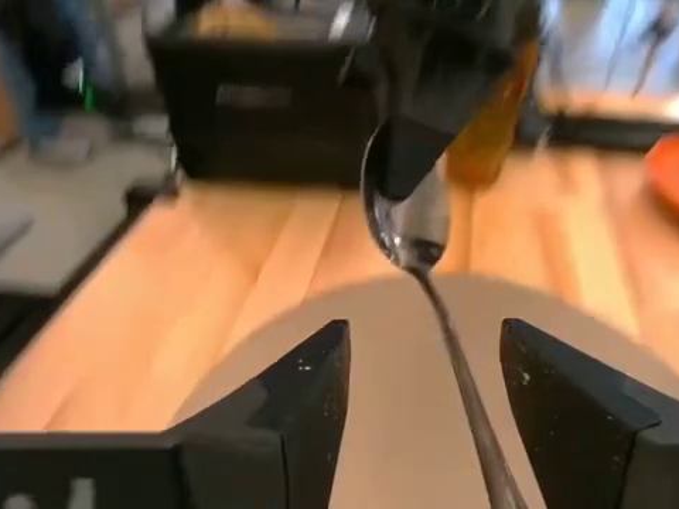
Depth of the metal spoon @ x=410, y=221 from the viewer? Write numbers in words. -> eight inches
